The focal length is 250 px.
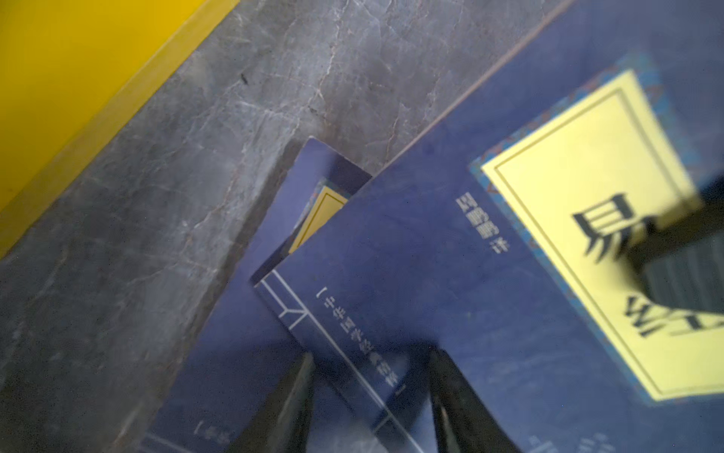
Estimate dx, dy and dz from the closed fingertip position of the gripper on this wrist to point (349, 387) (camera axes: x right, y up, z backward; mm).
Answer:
(-6, -11, -7)

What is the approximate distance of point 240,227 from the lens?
0.391 feet

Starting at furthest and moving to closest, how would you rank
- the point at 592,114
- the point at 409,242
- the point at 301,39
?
the point at 301,39 > the point at 409,242 > the point at 592,114

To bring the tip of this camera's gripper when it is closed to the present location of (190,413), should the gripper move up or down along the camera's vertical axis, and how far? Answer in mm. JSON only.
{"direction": "down", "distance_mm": 18}

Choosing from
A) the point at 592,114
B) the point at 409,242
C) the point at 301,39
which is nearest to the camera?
the point at 592,114

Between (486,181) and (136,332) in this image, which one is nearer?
(486,181)

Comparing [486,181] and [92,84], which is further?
[92,84]

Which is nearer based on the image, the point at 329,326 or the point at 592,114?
the point at 592,114

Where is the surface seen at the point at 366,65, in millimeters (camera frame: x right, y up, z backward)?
(1, 80, -139)

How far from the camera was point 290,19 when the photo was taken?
0.446 ft

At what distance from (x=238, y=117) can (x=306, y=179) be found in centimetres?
4.6

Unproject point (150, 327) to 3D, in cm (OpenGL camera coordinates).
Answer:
(-9.2, -4.2, -10.9)

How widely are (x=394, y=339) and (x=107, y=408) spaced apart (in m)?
0.120

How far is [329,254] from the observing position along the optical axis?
10.0 cm

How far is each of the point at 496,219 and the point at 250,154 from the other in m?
0.111

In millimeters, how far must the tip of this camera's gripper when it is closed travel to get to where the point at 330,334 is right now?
17

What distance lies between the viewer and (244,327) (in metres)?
0.103

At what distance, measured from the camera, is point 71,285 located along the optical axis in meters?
0.107

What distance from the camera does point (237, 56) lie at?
129 mm

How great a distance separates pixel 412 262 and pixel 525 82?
6.0cm

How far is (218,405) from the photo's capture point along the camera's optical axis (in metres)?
0.099

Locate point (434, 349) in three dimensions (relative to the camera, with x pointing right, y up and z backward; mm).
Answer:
(25, -43, -93)

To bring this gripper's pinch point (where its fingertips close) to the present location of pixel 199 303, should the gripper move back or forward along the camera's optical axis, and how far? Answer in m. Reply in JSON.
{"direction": "forward", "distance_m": 0.018}

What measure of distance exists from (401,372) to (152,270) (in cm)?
11.4

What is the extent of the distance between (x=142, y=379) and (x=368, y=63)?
17.5 cm

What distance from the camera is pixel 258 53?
131 mm

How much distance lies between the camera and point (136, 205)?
11.4 centimetres
